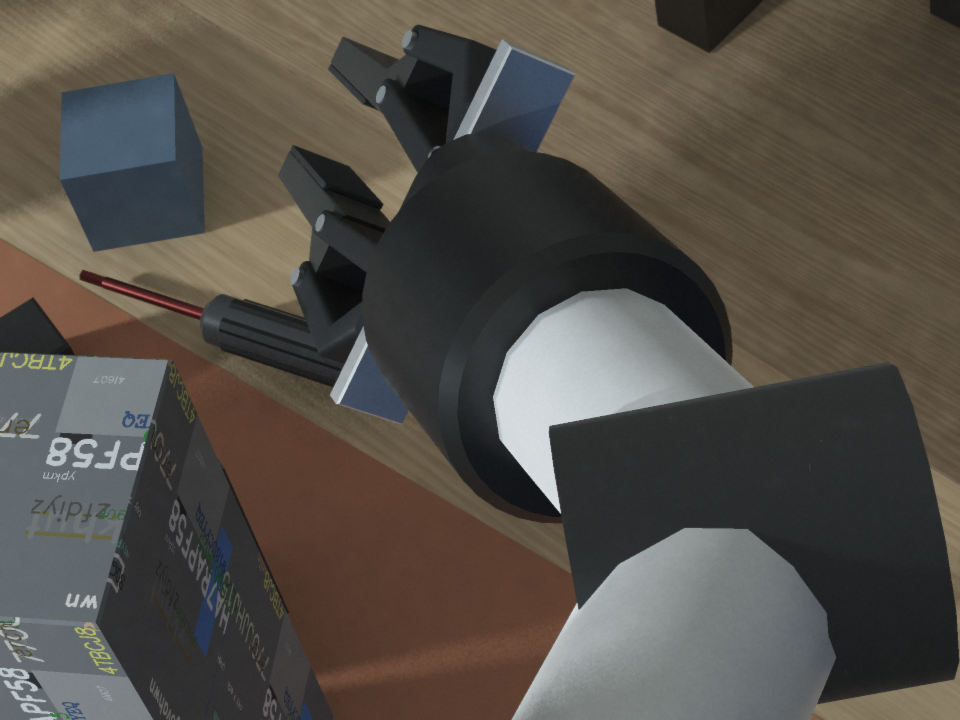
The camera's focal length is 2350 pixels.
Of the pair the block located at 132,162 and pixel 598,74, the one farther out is pixel 598,74.
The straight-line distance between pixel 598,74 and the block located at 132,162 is 122 centimeters.
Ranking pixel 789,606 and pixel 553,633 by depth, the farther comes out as pixel 553,633.
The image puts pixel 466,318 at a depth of 46 centimeters.
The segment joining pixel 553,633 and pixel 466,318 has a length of 30 centimeters.
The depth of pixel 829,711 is 71 centimeters.
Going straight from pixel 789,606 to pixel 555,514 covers 11 centimeters.
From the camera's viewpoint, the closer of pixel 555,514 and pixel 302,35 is pixel 555,514.
